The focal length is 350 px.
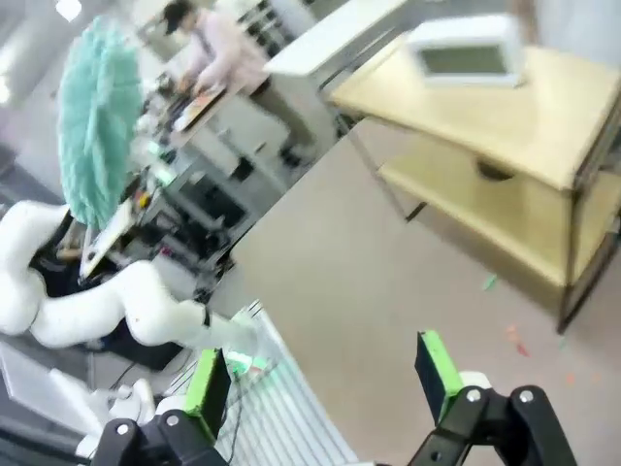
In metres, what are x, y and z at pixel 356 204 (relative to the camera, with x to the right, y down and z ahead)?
(0.111, -0.088, 0.853)

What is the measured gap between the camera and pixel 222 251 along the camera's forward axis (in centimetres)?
255.5

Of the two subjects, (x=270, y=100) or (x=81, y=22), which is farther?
(x=81, y=22)

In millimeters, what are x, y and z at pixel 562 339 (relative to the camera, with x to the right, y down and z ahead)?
(387, 153, 427)

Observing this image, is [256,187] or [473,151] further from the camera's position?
[256,187]

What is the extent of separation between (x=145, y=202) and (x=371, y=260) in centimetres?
188.9

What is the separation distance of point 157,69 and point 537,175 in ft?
17.644

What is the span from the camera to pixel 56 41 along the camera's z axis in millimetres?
2909

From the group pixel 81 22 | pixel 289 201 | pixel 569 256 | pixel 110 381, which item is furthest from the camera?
pixel 81 22

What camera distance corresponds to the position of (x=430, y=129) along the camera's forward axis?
0.344m

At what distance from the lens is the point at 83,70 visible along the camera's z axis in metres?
0.226

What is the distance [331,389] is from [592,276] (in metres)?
0.510

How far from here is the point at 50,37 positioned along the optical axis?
272.7 centimetres

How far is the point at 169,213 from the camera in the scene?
244.7cm

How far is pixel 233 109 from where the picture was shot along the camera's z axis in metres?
3.068

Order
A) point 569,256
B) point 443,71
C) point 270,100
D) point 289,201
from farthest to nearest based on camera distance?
point 270,100
point 289,201
point 443,71
point 569,256

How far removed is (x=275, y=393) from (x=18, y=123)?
17.508 ft

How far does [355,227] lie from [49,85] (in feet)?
16.691

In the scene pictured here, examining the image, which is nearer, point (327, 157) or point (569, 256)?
point (569, 256)

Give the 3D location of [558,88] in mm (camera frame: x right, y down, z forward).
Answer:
(251, -153, 268)

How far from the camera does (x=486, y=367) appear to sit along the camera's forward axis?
1.575 feet

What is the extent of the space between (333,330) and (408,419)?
0.802 ft

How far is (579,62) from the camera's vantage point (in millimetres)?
267
